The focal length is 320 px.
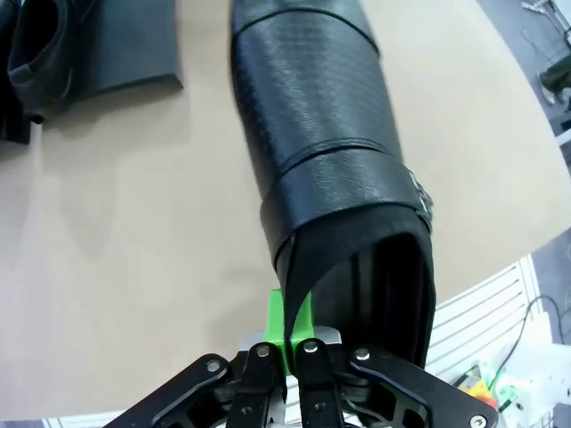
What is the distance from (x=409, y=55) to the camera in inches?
18.45

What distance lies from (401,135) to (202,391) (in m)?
0.426

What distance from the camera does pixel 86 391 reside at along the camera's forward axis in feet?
0.984

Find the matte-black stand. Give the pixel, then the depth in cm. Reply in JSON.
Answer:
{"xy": [135, 45], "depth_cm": 32.0}

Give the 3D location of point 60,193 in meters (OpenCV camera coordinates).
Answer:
(-0.291, -0.033, 0.343)

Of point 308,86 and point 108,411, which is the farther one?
point 108,411

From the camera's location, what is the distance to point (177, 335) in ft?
1.096

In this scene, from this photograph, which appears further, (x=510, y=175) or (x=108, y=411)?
(x=510, y=175)

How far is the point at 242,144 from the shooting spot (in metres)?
0.391

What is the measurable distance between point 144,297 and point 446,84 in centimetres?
55.0

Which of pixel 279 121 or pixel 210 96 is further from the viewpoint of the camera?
pixel 210 96

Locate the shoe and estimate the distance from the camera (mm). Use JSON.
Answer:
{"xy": [317, 134], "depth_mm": 110}

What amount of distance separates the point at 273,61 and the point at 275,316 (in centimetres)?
10.2

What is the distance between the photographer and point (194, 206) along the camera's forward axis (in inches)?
14.45

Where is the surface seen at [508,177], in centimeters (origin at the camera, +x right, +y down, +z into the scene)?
(37.0, -6.8, 45.1)

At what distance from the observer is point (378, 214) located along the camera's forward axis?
3.96 inches

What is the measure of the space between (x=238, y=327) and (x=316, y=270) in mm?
273

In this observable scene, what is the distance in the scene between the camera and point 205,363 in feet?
0.321

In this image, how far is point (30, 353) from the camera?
295 millimetres
